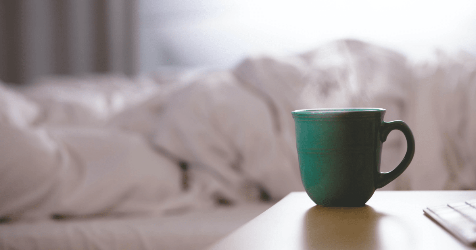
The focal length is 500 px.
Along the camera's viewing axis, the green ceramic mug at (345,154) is 49cm out.
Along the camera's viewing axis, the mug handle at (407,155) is 51cm out.
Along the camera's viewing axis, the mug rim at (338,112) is 48cm out.
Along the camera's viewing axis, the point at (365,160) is 49cm out.
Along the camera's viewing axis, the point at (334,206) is 50cm out.
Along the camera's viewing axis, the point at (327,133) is 49cm out.
